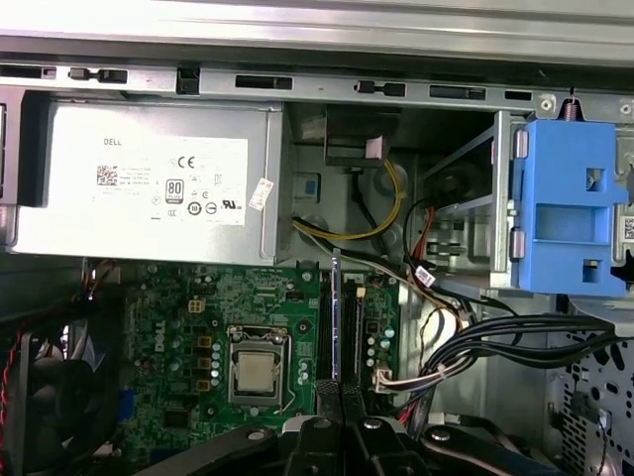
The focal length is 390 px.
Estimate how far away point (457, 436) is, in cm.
10.4
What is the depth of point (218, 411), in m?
0.331
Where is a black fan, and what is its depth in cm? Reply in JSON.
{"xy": [62, 381], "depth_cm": 22.5}
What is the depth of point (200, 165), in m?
0.193
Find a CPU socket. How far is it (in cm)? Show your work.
Location: (259, 362)
Endpoints: (258, 327), (258, 406)
Apparent span = 406 − 327 = 79 px
True span ≈ 6.5 cm
Distance = focal length × true span ÷ apparent span = 390 × 6.5 ÷ 79 = 32.1 cm
